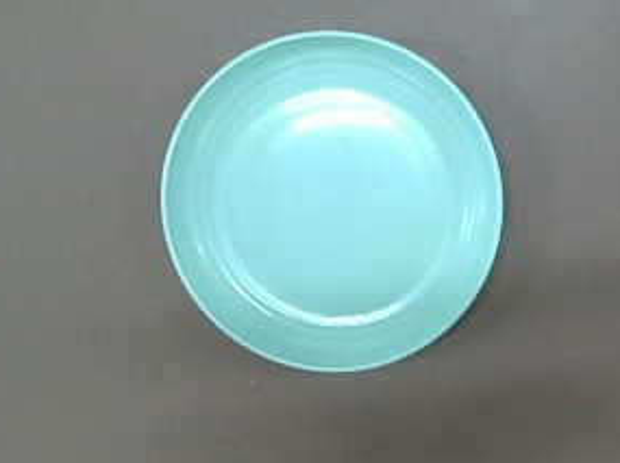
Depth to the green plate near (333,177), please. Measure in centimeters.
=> 50.2
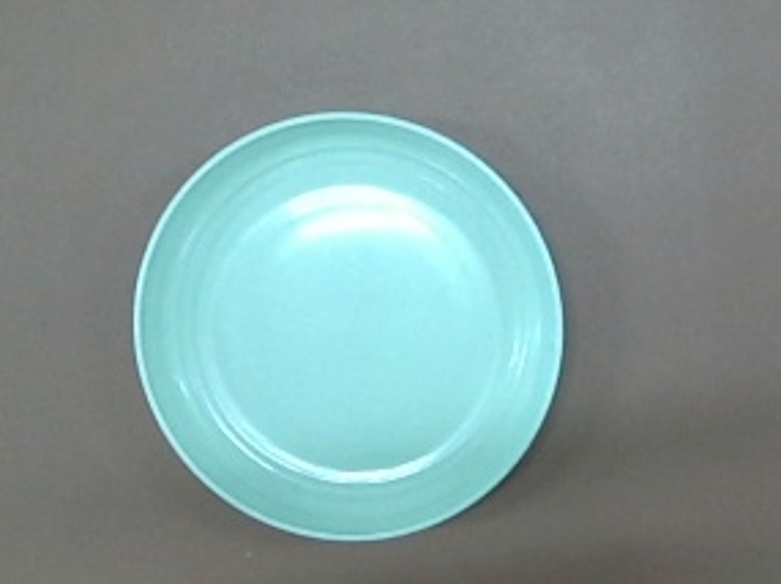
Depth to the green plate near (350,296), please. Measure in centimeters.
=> 50.2
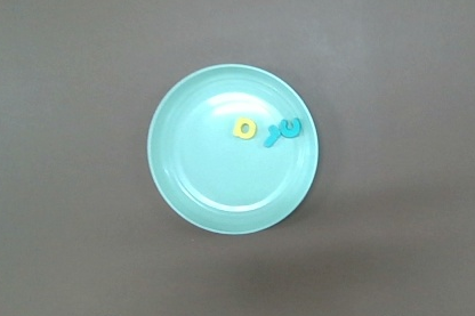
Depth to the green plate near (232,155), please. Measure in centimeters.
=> 53.1
